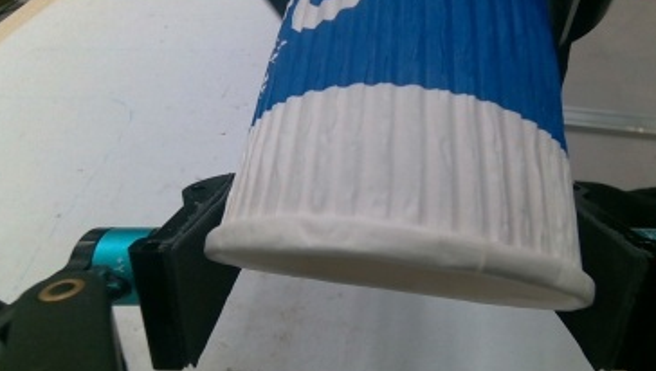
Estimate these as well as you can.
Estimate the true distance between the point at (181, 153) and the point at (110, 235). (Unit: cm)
20.4

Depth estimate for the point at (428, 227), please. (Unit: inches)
2.1

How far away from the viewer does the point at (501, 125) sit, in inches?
2.4

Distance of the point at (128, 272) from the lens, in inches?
3.1

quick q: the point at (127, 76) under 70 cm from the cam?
Yes.

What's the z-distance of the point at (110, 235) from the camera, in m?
0.083

